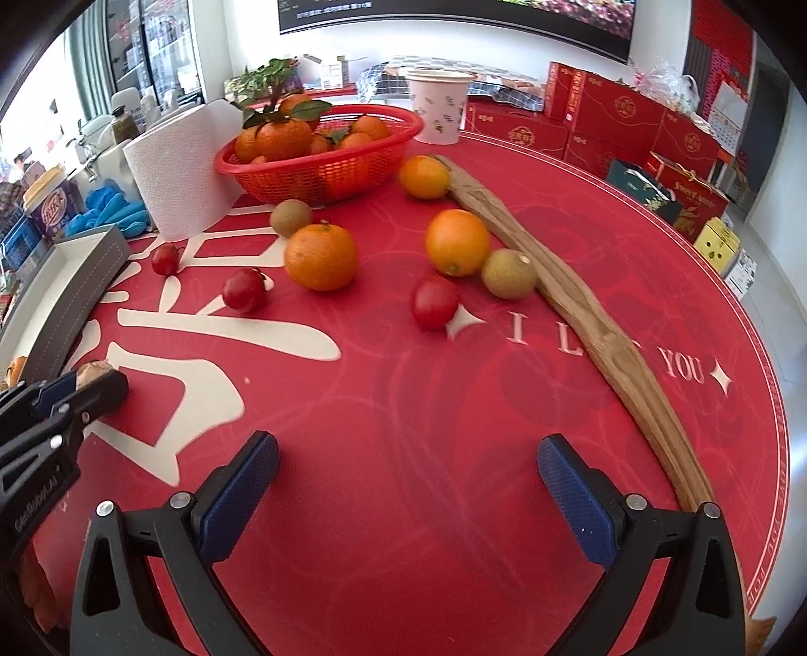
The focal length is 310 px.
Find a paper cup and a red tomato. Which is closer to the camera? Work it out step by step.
Paper cup: at (438, 94), depth ≈ 23.4 cm
Red tomato: at (435, 297), depth ≈ 13.2 cm
Compare the depths: 13.2 < 23.4
Closer: red tomato
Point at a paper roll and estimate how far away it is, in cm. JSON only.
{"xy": [186, 197], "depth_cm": 17.3}
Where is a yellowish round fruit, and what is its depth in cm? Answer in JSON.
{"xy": [508, 272], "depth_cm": 13.8}
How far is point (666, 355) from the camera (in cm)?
13.6
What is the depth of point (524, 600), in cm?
7.8
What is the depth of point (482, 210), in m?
0.19
